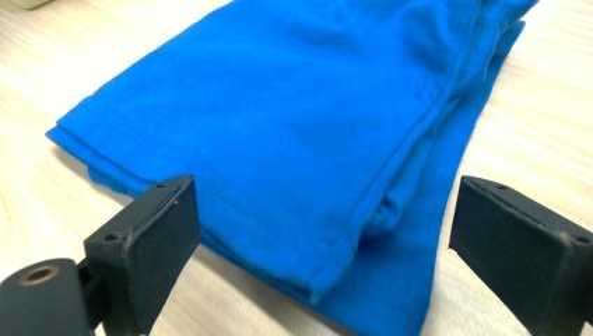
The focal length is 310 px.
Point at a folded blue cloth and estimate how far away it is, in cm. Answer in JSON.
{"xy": [301, 118], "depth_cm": 13.6}
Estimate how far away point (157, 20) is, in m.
0.208
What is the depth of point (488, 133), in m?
0.151
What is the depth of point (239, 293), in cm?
10.9
